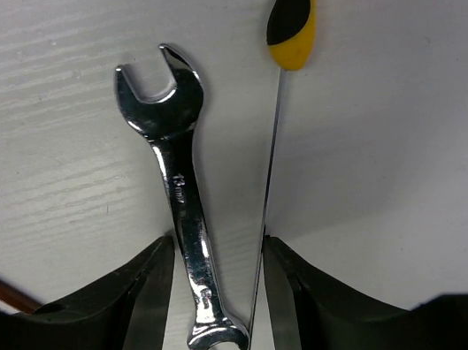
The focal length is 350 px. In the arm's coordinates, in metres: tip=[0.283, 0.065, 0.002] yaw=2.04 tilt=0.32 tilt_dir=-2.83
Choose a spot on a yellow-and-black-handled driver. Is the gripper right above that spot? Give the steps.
Yellow-and-black-handled driver: pixel (294, 44)
Where the gripper would land: (217, 243)
Gap right in the picture ≈ 0.024 m
Gap up in the picture ≈ 0.079 m
Picture right, in the arm's axes = (cos(yaw), sin(yaw)) = (cos(2.04), sin(2.04)) = (-0.452, 0.892)
Picture up, in the arm's axes = (-sin(yaw), cos(yaw)) = (-0.892, -0.452)
Move = gap right × picture right + gap up × picture up = 0.024 × (-0.452, 0.892) + 0.079 × (-0.892, -0.452) = (-0.081, -0.014) m
New position = tip + move = (0.283, 0.065) + (-0.081, -0.014) = (0.202, 0.051) m
Distance to move = √((-0.081)² + (-0.014)²) = 0.082 m
Lined up (within 0.02 m)? 0.082 ≥ 0.02, so no
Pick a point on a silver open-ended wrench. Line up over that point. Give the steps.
Silver open-ended wrench: pixel (180, 196)
Where the gripper would land: (217, 243)
Gap right in the picture ≈ -0.014 m
Gap up in the picture ≈ 0.025 m
Picture right, in the arm's axes = (cos(yaw), sin(yaw)) = (cos(2.04), sin(2.04)) = (-0.452, 0.892)
Picture up, in the arm's axes = (-sin(yaw), cos(yaw)) = (-0.892, -0.452)
Move = gap right × picture right + gap up × picture up = -0.014 × (-0.452, 0.892) + 0.025 × (-0.892, -0.452) = (-0.016, -0.024) m
New position = tip + move = (0.283, 0.065) + (-0.016, -0.024) = (0.267, 0.041) m
Distance to move = √((-0.016)² + (-0.024)²) = 0.029 m
Lined up before the move (within 0.02 m)? 0.029 ≥ 0.02, so no
